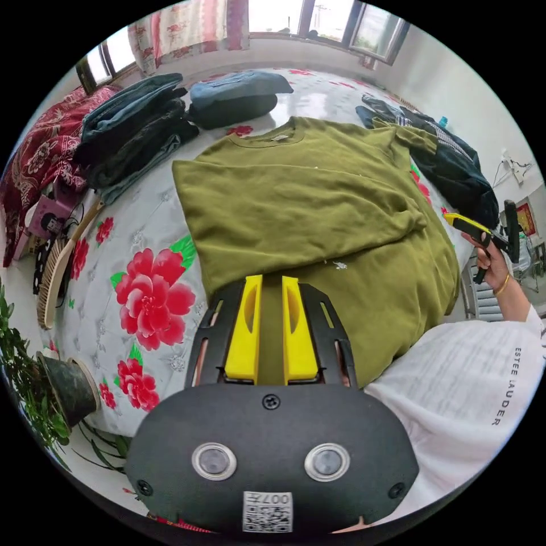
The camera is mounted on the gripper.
Question: Judging from the image, how far is the bean green long sleeve @ (318, 210) from the ribbed round collar @ (272, 136)?
Answer: 13.3 inches.

Question: At what distance from the camera does the spot at (185, 217) appear?
Answer: 12.3 inches.

Question: How far is the ribbed round collar @ (272, 136) from me, looking through this camera?
Answer: 16.3 inches.

Question: How far into the scene is the bed @ (141, 227), counting from the camera?
Answer: 13.6 inches.

Question: Can you tell how far the bean green long sleeve @ (318, 210) is from the camera?
Answer: 13.8 inches.

